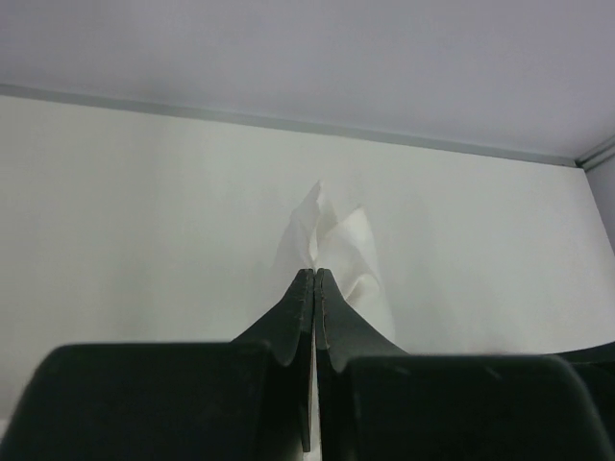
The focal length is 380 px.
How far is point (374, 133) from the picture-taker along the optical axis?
2.247ft

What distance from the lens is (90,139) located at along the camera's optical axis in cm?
53.9

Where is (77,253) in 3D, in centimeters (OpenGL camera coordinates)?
(-30.2, -2.8, -47.7)

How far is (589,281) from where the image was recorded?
0.68m

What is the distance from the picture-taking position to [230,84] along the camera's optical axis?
565mm

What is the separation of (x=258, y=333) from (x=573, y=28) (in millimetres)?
635

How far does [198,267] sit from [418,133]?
0.47 meters

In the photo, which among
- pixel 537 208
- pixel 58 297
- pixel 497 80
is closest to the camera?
pixel 58 297

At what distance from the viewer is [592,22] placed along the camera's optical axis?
50.0 cm

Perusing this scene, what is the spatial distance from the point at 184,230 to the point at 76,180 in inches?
6.35

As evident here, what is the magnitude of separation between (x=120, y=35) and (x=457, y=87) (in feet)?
1.62

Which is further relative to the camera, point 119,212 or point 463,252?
point 463,252

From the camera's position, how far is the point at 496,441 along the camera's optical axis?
29 millimetres

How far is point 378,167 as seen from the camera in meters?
0.66

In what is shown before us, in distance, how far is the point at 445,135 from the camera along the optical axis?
2.355 feet

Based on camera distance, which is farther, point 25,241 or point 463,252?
point 463,252

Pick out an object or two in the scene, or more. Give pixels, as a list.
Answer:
- white fabric (337, 240)

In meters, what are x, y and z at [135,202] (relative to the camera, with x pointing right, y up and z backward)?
(-0.246, 0.041, -0.522)
